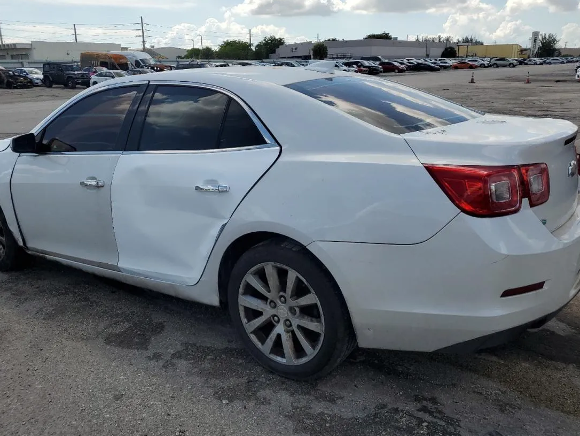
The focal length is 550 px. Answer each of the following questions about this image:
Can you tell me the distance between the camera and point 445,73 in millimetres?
57527

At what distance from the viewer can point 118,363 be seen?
128 inches

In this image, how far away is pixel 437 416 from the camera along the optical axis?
8.82 feet

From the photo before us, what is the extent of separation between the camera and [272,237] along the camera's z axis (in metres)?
2.91

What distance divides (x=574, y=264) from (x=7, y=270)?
432cm

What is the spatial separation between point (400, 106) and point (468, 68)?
252 ft

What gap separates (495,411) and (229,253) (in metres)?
1.59

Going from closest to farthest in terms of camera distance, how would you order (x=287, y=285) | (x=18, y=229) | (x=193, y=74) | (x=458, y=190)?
(x=458, y=190)
(x=287, y=285)
(x=193, y=74)
(x=18, y=229)

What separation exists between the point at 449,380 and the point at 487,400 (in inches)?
9.5

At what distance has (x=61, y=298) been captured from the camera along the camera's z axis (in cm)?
422

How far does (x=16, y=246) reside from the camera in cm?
455

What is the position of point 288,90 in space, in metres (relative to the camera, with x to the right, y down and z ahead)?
(-0.01, -0.72, 3.14)

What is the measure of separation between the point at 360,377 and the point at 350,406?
289 millimetres

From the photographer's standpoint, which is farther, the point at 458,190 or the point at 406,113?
the point at 406,113

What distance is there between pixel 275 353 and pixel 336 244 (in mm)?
816

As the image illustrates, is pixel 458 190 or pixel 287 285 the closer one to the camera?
pixel 458 190

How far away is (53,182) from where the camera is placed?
3.97 m

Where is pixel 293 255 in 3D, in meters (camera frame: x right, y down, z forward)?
(0.02, 0.19, 2.76)

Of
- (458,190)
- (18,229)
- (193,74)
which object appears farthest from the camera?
(18,229)

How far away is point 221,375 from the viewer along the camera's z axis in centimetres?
309

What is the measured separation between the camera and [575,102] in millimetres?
19760

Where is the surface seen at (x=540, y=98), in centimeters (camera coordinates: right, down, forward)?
(1001, -475, 2233)
